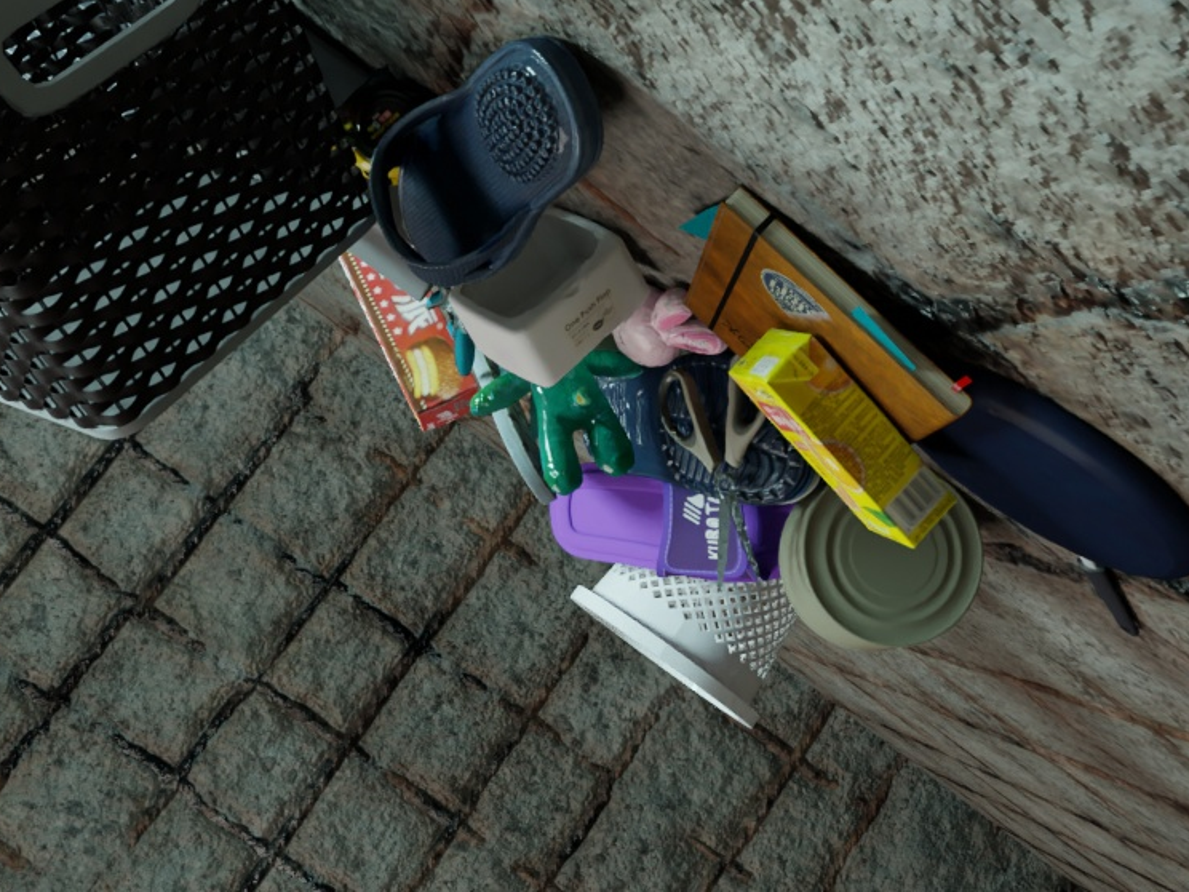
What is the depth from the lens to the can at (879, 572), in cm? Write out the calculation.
Edge pixels: (779, 569), (982, 569)
Actual size across the line of sight: about 14.0 cm
Size in the image = 982 - 779 = 203 px
Focal length: about 1470 px
Distance = focal length * actual size / size in the image = 1470 * 14.0 / 203 = 101.4 cm
